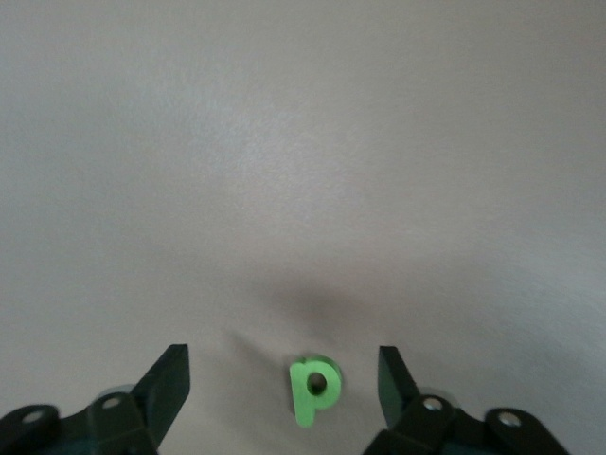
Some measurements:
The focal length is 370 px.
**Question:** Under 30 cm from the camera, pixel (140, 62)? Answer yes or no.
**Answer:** yes

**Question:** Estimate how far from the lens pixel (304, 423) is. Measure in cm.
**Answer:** approx. 18.2 cm

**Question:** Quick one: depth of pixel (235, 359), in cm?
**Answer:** approx. 19.3 cm

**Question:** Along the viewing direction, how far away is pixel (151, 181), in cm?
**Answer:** approx. 19.6 cm

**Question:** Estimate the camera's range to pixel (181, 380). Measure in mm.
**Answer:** approx. 146 mm

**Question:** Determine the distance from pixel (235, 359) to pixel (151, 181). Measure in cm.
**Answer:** approx. 10.5 cm

